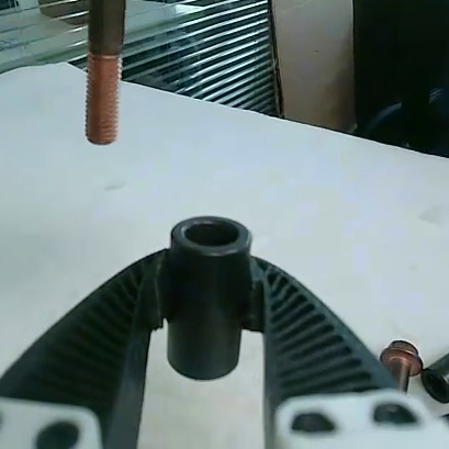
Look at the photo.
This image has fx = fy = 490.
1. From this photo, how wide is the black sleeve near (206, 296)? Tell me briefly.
roughly 2.3 cm
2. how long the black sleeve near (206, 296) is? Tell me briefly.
Best guess, 4.2 cm.
